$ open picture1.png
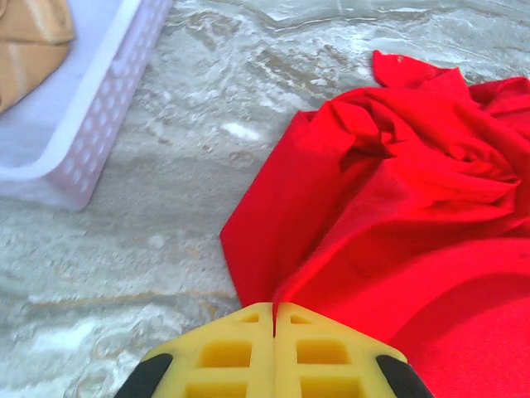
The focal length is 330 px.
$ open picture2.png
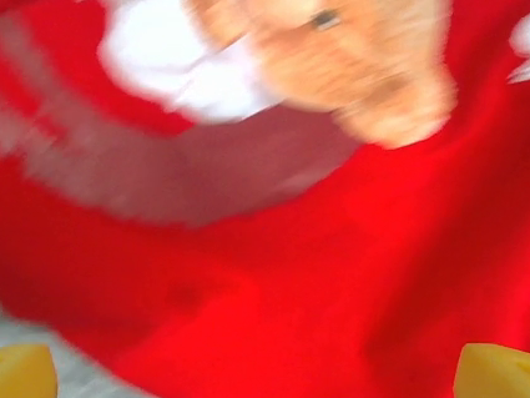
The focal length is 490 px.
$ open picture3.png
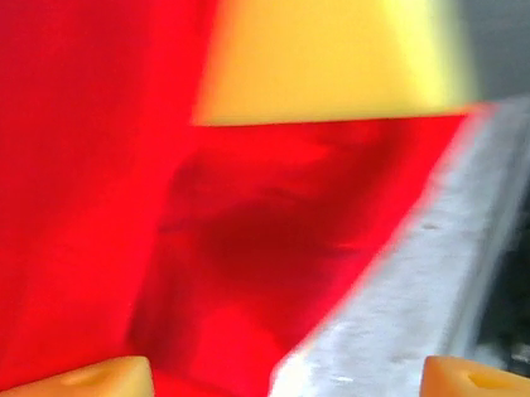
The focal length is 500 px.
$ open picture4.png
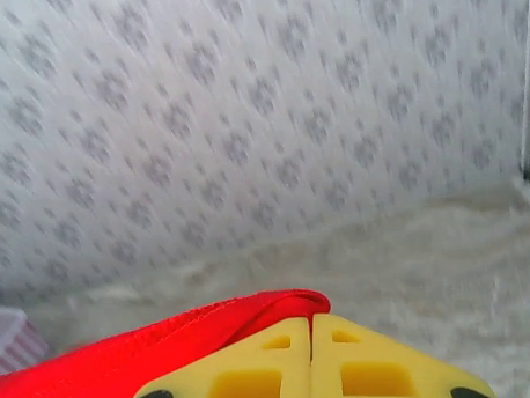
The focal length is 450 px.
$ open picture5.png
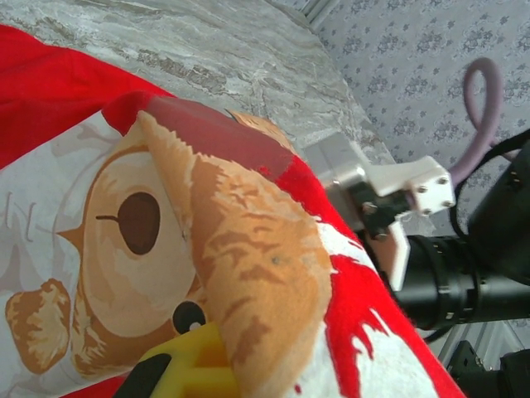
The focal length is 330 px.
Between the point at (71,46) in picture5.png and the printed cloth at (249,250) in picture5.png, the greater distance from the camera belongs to the point at (71,46) in picture5.png.
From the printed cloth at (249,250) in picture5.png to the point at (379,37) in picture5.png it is 31.2 in.
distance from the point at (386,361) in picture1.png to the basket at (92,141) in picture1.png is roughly 8.5 in
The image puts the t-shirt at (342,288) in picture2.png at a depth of 8.9 in.
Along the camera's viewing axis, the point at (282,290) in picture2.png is 8.7 in out.
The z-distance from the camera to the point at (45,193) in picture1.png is 7.7 in.
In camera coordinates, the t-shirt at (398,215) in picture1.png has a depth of 8.5 in.
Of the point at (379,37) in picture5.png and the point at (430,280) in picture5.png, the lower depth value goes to the point at (430,280) in picture5.png.
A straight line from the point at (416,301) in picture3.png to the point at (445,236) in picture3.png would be 2.4 in long.
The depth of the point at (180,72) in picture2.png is 8.1 in.
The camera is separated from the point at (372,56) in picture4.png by 21.7 in.
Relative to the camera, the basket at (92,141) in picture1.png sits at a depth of 8.3 in.
